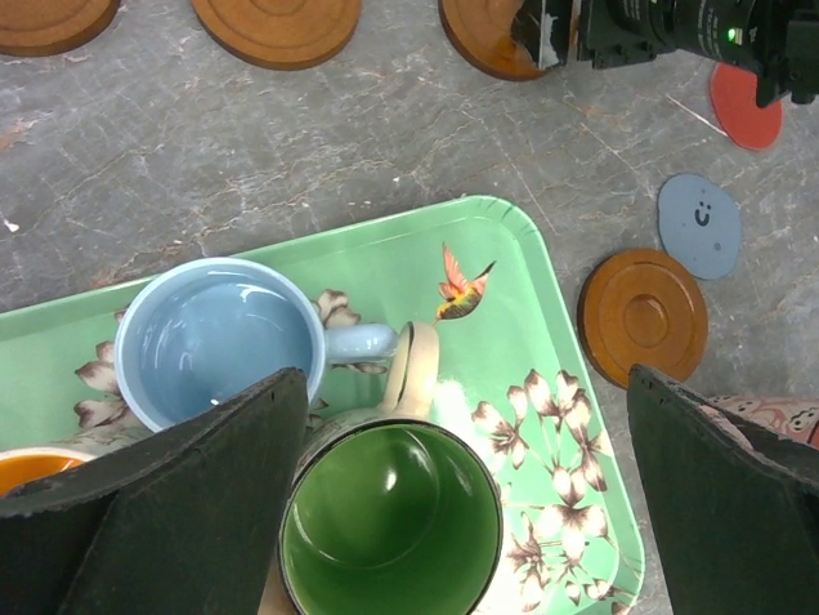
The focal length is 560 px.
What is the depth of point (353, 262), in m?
0.365
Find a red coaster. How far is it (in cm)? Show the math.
Position in the image: (748, 121)
Edge pixels: (712, 75), (774, 140)
Apparent size = √((774 - 712)² + (140 - 75)²) = 90 px
Actual size ≈ 8.1 cm
Depth = focal length × actual size / apparent size = 560 × 8.1 / 90 = 50.4 cm
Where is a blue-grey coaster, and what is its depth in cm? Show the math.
Position in the image: (699, 212)
Edge pixels: (699, 177), (699, 277)
Apparent size = 277 - 177 = 100 px
Actual size ≈ 8.5 cm
Depth = focal length × actual size / apparent size = 560 × 8.5 / 100 = 47.6 cm
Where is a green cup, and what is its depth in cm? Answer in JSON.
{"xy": [392, 527], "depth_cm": 34.2}
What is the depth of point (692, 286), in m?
0.435
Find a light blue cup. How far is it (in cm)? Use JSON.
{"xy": [222, 325], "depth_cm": 33.1}
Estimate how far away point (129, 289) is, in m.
0.316
